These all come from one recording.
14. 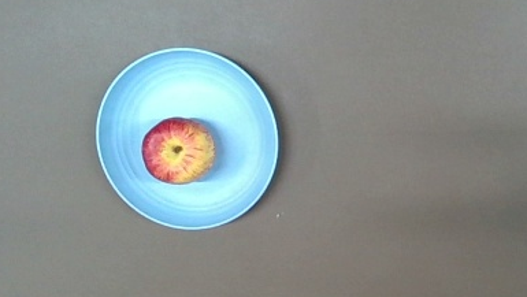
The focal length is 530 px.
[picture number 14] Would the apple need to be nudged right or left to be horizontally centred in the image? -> right
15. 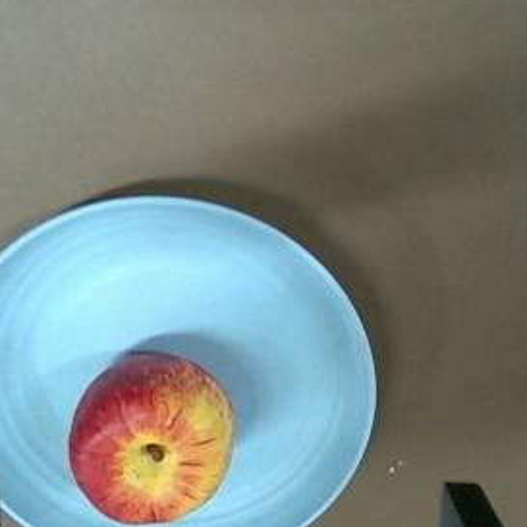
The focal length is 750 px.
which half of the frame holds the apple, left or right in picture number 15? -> left
